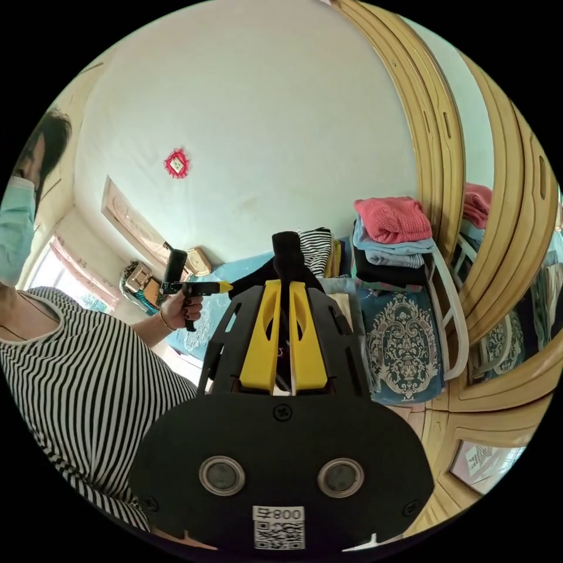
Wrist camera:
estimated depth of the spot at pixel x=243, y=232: 139.8 centimeters
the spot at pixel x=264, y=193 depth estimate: 104.4 centimeters
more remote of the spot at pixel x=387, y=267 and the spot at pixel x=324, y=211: the spot at pixel x=324, y=211
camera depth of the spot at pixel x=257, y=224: 129.1 centimeters
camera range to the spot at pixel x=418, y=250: 48.3 centimeters
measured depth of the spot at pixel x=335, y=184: 86.6 centimeters
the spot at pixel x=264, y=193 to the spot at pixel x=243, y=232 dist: 45.6 centimeters
